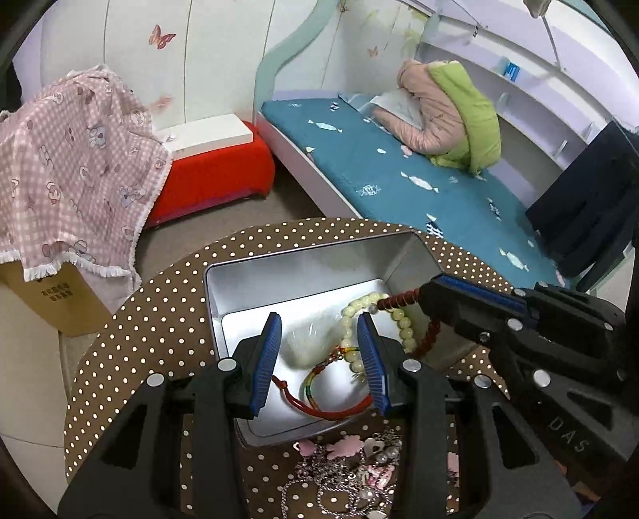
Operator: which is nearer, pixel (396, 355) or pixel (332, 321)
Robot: Pixel (396, 355).
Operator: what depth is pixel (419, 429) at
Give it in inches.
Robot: 1.9 inches.
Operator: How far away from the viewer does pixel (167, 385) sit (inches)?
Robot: 2.4 inches.
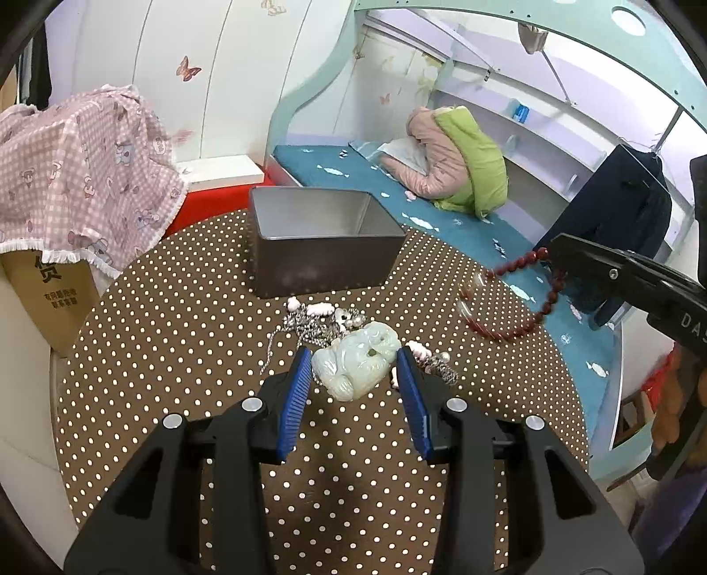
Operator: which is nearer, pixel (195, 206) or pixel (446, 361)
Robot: Pixel (446, 361).
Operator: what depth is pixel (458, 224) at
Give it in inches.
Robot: 48.5 inches.
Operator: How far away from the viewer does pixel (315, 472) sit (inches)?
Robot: 5.8 inches.
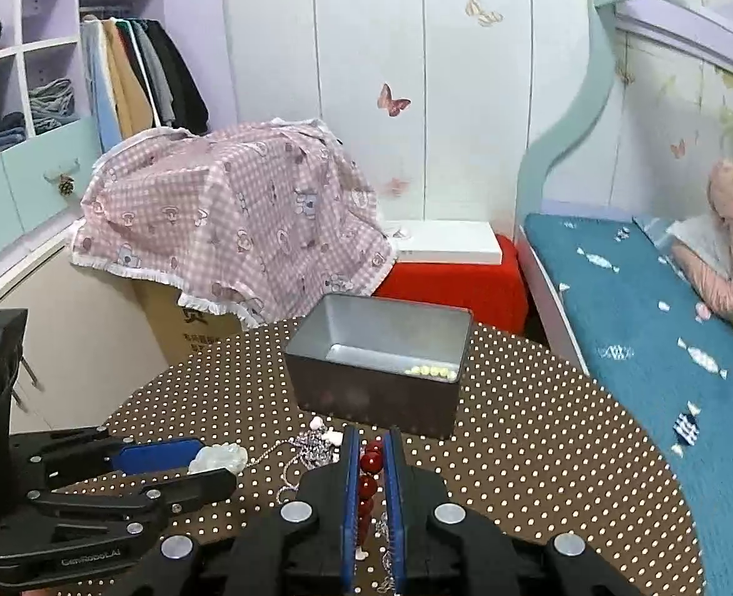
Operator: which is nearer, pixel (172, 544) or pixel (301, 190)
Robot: Pixel (172, 544).
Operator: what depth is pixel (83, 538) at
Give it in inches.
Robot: 3.7 inches.
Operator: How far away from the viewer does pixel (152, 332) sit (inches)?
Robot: 44.4 inches.
